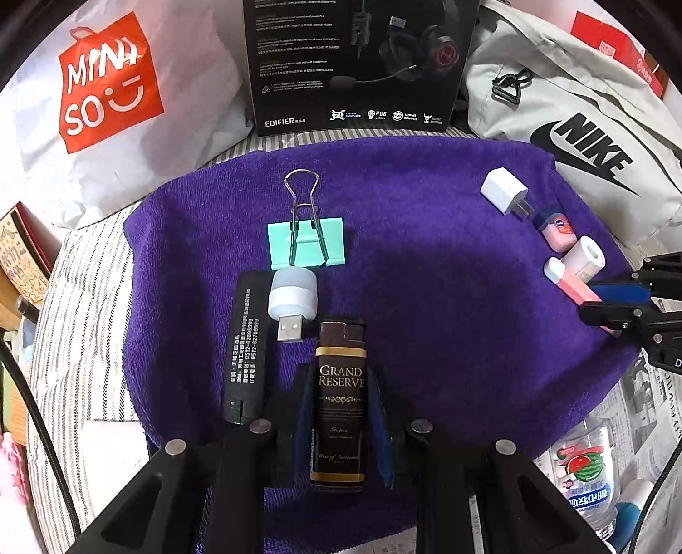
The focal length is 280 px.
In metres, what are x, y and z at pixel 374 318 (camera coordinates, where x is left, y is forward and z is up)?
(-0.017, 0.140, -0.021)

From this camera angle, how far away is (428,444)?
2.63 inches

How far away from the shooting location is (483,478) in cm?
5.8

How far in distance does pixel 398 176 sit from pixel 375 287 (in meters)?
0.097

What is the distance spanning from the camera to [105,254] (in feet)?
0.549

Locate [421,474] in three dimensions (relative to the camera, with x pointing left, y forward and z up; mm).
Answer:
(-22, 60, -53)

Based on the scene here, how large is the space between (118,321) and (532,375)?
0.257 meters

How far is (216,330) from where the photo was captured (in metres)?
0.133

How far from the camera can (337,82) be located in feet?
0.704

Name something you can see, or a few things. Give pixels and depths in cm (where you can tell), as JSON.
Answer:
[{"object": "green binder clip", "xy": [306, 240], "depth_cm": 14.9}, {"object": "white USB light", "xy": [292, 301], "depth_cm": 12.2}, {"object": "purple towel", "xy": [434, 315], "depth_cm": 14.2}, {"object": "black flat stick", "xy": [246, 346], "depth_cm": 11.9}, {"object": "white Miniso bag", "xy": [112, 83]}, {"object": "black Edifier box", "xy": [357, 56]}]

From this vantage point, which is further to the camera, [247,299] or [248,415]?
[247,299]

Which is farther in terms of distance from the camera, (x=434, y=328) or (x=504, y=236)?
(x=504, y=236)

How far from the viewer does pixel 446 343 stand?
0.438ft

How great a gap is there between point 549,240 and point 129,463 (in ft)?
1.046

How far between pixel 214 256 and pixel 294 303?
0.226ft

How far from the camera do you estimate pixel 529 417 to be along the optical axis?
110mm

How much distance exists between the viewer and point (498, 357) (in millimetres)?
129
